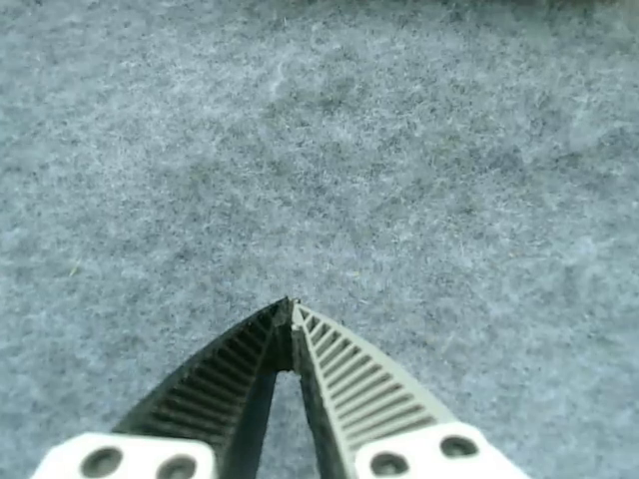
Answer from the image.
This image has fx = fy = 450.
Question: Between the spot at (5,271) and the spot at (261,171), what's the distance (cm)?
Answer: 8.6 cm.

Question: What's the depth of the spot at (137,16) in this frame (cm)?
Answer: 15.1 cm.

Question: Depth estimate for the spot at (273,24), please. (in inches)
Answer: 5.9 in.

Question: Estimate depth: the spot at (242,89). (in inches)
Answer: 5.8 in.

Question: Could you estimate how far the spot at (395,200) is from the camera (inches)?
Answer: 5.6 in.

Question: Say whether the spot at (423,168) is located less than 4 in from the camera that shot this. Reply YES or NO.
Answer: NO.

